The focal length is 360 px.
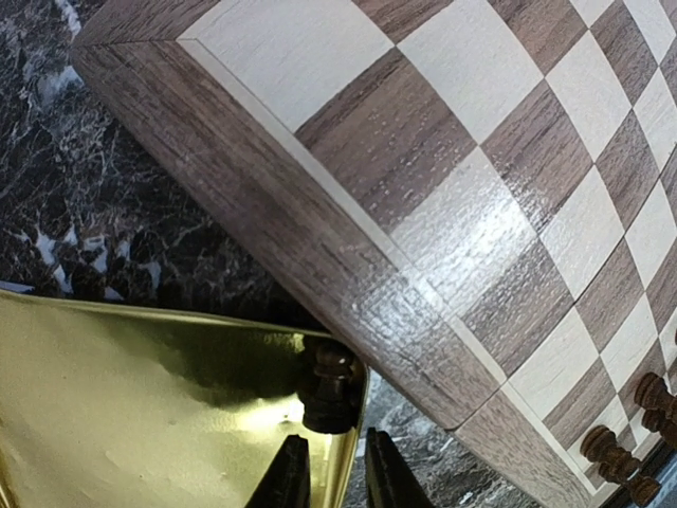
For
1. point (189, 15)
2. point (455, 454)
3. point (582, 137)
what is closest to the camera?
point (189, 15)

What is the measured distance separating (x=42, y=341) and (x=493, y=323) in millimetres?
143

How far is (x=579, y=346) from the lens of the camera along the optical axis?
9.6cm

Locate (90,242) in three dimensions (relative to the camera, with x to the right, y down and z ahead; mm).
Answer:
(-74, -4, 96)

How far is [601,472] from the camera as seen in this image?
11.4 cm

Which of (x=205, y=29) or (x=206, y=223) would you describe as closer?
(x=205, y=29)

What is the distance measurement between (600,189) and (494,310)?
1.99 inches

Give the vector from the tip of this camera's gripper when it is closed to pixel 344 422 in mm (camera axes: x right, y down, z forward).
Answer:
(2, -5, 6)

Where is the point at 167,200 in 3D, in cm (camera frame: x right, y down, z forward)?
(-4.7, -1.6, 9.8)

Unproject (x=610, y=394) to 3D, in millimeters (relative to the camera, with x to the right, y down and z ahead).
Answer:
(110, 54, 105)

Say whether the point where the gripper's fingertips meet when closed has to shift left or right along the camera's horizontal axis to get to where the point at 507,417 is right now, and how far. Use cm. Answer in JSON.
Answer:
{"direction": "right", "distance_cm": 5.3}

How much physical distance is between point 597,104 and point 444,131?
56mm

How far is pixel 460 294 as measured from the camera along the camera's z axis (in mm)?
84

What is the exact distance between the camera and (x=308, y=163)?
73 millimetres

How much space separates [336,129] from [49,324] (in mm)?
110

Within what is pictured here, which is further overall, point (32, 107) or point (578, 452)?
point (578, 452)

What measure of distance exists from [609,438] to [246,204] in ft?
0.507

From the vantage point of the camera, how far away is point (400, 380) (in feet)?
0.286

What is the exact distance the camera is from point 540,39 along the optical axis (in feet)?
0.244

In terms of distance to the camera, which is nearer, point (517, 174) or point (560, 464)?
point (517, 174)

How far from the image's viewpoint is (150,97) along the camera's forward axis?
0.064 metres

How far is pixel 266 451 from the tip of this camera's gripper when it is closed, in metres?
0.035

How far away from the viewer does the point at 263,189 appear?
0.237 feet

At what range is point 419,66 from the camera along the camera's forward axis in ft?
0.235

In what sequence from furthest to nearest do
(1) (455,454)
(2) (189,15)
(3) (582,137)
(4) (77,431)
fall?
(1) (455,454) > (4) (77,431) > (3) (582,137) > (2) (189,15)

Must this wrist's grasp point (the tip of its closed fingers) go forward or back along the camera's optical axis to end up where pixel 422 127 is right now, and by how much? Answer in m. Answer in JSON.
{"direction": "back", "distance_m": 0.018}

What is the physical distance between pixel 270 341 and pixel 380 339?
1.48 inches
